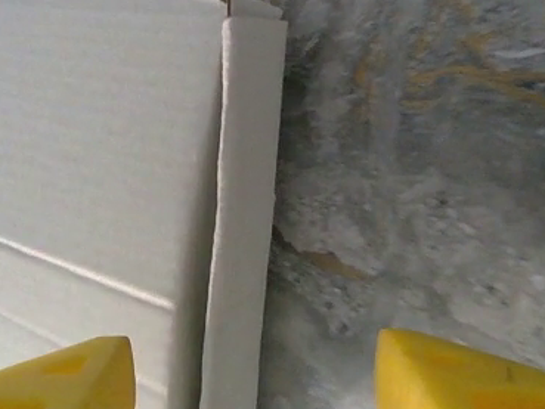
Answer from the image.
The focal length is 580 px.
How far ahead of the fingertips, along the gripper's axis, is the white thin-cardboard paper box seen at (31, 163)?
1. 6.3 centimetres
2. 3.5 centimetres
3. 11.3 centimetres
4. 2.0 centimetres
1.
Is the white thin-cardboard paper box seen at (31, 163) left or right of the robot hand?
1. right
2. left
2.
